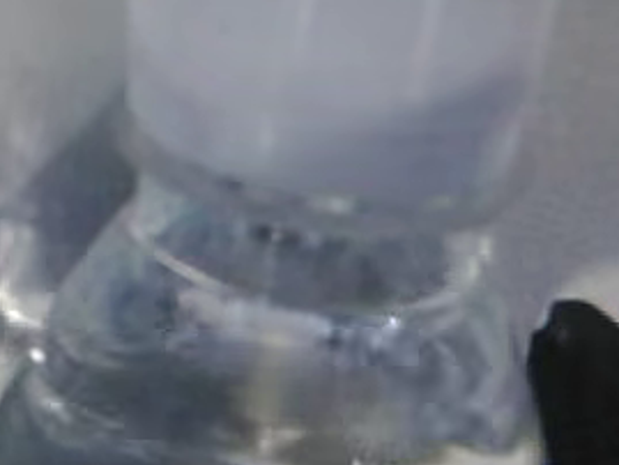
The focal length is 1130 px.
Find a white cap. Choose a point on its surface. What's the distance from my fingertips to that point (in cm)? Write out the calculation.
Where the fingertips would meet: at (228, 338), depth ≈ 12.1 cm
White cap: at (327, 54), depth ≈ 10.3 cm
Ahead = object depth - fingertip depth = 10.3 - 12.1 = -1.8 cm
Right of the fingertips ≈ 0.9 cm
Down from the fingertips ≈ -3.0 cm
Distance = √(ahead² + right² + down²) = √((-1.8)² + 0.9² + (-3.0)²) = 3.6 cm
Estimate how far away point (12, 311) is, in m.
0.13
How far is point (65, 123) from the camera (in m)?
0.12
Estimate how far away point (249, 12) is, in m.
0.10
